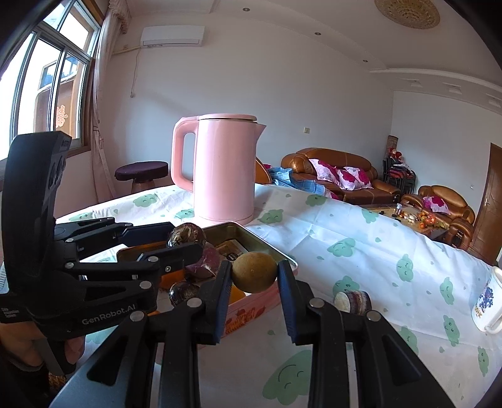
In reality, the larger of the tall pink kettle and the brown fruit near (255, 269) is the tall pink kettle.
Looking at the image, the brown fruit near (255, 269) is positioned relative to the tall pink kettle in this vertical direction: down.
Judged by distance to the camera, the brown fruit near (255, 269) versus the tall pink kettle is closer.
